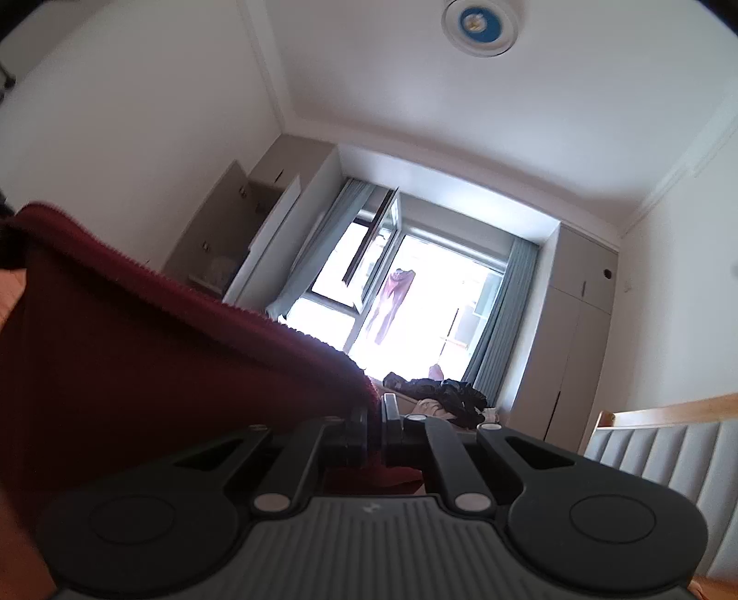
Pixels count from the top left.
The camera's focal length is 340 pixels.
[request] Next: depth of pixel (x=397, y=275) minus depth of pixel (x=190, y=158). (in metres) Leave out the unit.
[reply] 1.13
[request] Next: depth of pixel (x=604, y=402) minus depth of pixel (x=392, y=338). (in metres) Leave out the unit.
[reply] -1.17
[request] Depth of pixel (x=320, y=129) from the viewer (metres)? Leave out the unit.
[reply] 2.66
